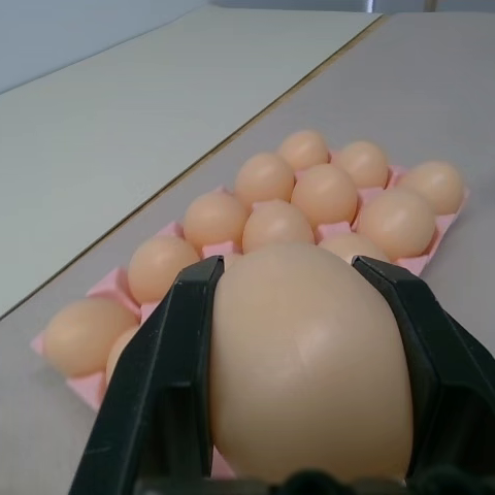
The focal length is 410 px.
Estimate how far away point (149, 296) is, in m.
0.191
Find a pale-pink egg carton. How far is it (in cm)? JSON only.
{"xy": [112, 286], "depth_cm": 19.8}
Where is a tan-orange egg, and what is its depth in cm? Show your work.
Pixel: (80, 334)
Opposite edges: (58, 370), (111, 300)
Size in the image = sqrt((111 - 58)^2 + (370 - 300)^2) = 88 px
Actual size: about 3.5 cm
Depth = focal length * actual size / size in the image = 410 * 3.5 / 88 = 16.3 cm
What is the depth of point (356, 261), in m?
0.099
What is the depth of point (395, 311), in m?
0.075
